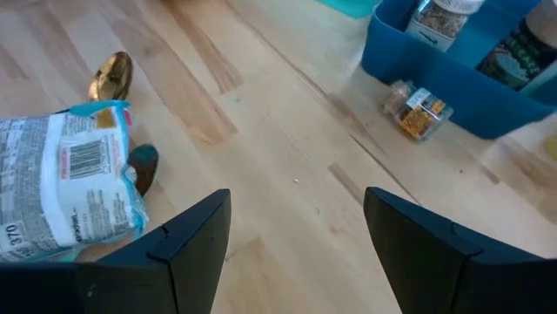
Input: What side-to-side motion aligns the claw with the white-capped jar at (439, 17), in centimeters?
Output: The left-right offset of the white-capped jar at (439, 17) with respect to the end effector is 13.0 cm right.
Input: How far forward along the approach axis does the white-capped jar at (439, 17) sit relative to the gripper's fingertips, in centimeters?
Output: The forward distance from the fingertips along the gripper's pointing direction to the white-capped jar at (439, 17) is 17.5 cm.
